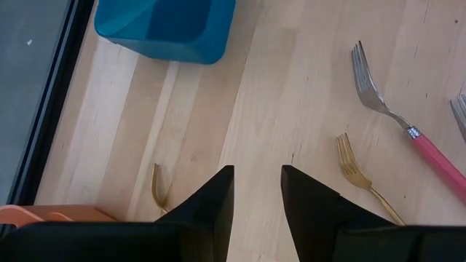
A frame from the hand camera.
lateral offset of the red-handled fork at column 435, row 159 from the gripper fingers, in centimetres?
Right by 15.6cm.

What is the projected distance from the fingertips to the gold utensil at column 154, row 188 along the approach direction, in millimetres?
Roughly 135mm.

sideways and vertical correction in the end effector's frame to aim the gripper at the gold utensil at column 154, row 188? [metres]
Left by 0.103m, then down by 0.096m.

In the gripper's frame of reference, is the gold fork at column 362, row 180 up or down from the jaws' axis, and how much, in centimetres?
Down by 5.7cm.

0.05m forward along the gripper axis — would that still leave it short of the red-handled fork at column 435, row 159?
Yes.

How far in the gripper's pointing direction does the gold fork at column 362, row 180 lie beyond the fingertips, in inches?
Roughly 3.5in.

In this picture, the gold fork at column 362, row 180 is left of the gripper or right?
Right.

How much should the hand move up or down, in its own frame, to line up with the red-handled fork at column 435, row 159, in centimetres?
Down by 3.1cm.

